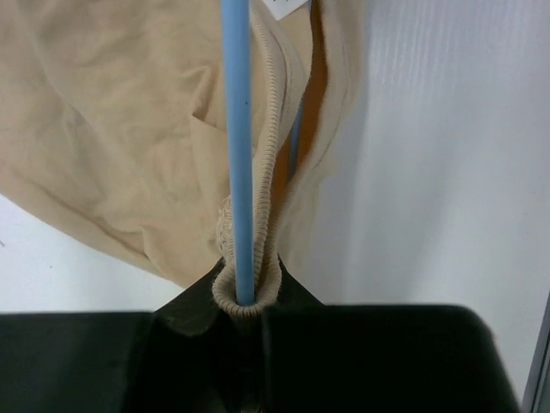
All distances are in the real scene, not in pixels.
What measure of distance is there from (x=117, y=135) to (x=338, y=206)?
0.183 m

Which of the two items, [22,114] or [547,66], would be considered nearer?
[547,66]

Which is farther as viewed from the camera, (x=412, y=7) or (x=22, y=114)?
(x=22, y=114)

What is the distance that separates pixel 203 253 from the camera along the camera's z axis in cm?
30.3

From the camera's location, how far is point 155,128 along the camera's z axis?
0.283 meters

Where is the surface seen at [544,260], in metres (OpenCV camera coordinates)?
(0.188, 0.038, 0.257)

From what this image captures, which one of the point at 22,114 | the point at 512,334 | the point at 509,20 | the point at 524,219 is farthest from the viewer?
the point at 22,114

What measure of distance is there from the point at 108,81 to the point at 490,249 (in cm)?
30.4

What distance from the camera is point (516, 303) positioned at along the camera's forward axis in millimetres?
267

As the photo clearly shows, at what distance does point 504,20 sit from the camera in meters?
0.227

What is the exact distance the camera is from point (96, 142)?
301 millimetres

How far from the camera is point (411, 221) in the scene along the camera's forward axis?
0.268m

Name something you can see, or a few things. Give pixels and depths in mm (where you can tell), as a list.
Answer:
- t-shirt (98, 120): 287 mm
- hanger (240, 120)

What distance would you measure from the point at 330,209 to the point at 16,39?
27.8 cm

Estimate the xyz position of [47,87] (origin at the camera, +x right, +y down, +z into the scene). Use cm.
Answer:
(-18.6, -9.8, 29.7)

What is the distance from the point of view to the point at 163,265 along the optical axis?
31.1 cm

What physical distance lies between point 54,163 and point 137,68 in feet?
0.387

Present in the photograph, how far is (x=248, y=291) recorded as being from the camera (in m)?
0.092
